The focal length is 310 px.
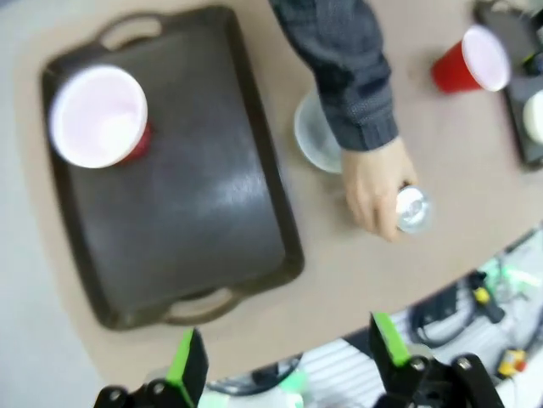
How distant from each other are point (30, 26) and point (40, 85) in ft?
0.36

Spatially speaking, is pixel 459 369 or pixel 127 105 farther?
pixel 127 105

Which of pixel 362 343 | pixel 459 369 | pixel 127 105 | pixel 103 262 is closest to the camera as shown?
pixel 459 369

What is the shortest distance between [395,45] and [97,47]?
0.43 meters

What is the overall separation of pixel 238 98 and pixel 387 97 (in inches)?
7.57

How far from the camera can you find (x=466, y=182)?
17.25 inches

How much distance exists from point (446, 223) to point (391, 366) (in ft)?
1.41

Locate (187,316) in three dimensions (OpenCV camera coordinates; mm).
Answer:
(-105, 142, 390)

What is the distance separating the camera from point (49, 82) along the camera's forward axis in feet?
1.03

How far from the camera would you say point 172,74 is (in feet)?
1.18

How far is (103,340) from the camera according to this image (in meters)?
0.36

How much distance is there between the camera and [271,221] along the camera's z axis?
40.3cm

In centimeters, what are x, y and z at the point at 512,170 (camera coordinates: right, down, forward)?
(48.1, -7.8, 45.9)

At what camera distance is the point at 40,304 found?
33.7cm

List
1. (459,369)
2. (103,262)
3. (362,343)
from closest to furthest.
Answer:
1. (459,369)
2. (103,262)
3. (362,343)

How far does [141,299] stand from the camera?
37.2 cm

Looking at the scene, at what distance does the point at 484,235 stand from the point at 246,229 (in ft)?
1.38

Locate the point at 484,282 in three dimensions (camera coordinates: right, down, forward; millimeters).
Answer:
(605, 197, 680)

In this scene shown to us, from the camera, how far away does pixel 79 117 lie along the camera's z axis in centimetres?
24.8

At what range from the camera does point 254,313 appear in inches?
16.06

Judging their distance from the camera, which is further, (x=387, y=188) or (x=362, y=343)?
(x=362, y=343)

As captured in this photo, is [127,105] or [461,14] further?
[461,14]

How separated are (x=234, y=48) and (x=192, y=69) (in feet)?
0.20
